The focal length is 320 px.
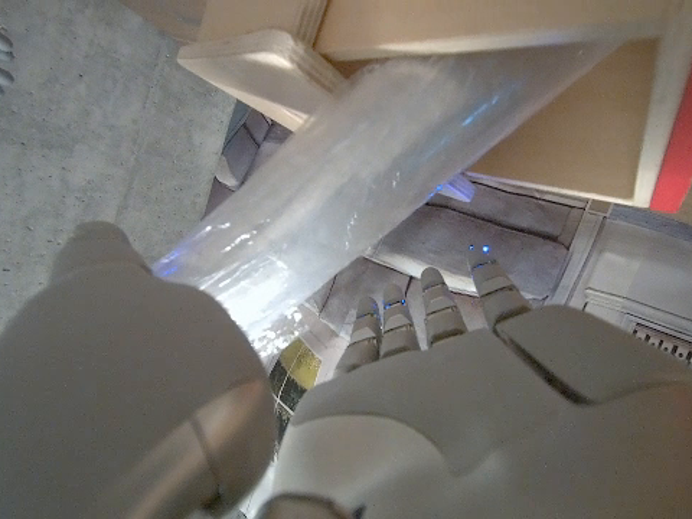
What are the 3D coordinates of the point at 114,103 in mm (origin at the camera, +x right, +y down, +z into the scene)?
(-515, -319, 722)

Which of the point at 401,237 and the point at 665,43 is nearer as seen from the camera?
the point at 665,43

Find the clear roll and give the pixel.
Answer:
[379, 144]

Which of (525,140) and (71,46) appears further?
(71,46)

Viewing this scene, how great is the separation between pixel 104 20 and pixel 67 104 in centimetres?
17.5

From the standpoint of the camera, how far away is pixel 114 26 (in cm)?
68.1

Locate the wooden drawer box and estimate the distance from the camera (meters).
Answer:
(574, 142), 0.157 meters

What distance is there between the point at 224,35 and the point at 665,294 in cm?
54.1

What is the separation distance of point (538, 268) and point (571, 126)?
0.362 m

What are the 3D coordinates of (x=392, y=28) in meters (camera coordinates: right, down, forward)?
(0.014, -0.064, 0.098)

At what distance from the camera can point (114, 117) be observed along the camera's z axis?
730 mm

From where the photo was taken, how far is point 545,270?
466 mm

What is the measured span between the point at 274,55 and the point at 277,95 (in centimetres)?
5.1

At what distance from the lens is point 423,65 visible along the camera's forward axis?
95mm

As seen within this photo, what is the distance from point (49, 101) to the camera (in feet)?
2.123

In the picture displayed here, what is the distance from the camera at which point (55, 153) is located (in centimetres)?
67.7

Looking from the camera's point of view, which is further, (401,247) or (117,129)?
(117,129)

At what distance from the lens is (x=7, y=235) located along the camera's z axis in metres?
0.663

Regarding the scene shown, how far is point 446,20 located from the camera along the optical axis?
87 millimetres
